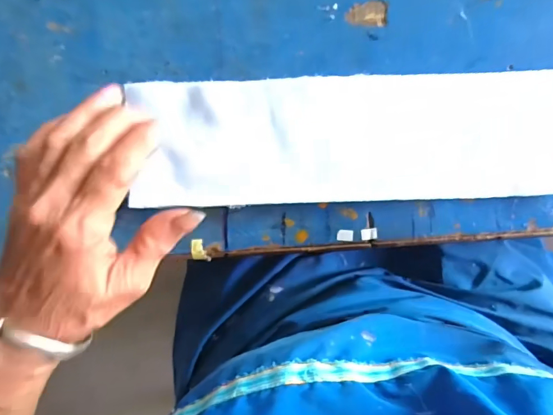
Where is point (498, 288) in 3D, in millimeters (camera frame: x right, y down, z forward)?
(204, 74, 337)

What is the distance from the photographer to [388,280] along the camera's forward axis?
35.7 cm

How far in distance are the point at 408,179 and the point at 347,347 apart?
5.66 inches

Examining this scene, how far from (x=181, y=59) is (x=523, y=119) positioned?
266 millimetres

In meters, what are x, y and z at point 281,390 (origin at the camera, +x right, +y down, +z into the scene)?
(0.003, 0.090, 0.188)

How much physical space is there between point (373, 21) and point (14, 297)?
0.29 m

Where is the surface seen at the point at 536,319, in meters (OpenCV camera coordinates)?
(0.235, 0.102, 0.326)

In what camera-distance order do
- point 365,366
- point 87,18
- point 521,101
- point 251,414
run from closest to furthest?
point 251,414
point 365,366
point 521,101
point 87,18

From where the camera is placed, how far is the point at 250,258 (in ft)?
1.20

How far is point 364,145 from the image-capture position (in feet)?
0.98

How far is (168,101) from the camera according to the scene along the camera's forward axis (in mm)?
314

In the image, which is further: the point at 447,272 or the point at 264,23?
the point at 447,272

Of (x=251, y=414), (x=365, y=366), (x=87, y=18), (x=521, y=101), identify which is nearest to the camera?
(x=251, y=414)

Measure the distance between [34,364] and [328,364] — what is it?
0.16 m

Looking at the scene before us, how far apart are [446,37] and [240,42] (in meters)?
0.16

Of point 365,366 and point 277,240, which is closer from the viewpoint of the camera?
point 365,366

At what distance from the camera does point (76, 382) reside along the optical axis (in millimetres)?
1095

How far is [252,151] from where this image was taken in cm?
30.9

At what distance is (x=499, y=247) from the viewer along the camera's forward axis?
339 millimetres

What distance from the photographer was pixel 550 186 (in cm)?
28.4

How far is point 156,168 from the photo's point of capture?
0.31 m

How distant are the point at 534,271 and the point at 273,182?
10.11 inches
